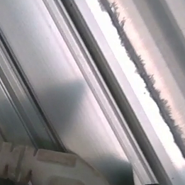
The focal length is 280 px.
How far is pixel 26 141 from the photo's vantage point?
10.7 cm

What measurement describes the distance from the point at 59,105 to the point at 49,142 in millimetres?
15

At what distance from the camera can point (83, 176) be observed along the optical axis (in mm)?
87

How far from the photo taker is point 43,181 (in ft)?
0.277

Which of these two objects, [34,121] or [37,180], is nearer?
[37,180]

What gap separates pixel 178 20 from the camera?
11.0 cm

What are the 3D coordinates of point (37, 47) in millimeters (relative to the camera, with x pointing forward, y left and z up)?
(107, 21, 17)

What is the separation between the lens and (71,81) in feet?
0.355

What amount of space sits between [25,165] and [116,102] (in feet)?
0.140

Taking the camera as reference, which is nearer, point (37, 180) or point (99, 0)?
point (37, 180)

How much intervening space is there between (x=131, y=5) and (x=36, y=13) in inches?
1.45

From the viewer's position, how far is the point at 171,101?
4.37 inches

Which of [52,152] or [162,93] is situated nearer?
[52,152]

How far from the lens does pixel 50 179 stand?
0.084m

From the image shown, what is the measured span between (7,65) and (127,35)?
1.88 inches

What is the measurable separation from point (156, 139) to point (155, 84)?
0.022 meters

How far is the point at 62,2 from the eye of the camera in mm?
108

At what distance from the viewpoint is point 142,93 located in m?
0.110

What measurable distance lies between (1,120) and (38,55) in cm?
2.9

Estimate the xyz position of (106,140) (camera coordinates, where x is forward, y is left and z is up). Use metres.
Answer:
(0.109, -0.005, -0.019)

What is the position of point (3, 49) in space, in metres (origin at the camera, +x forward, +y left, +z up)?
(0.106, 0.035, 0.017)
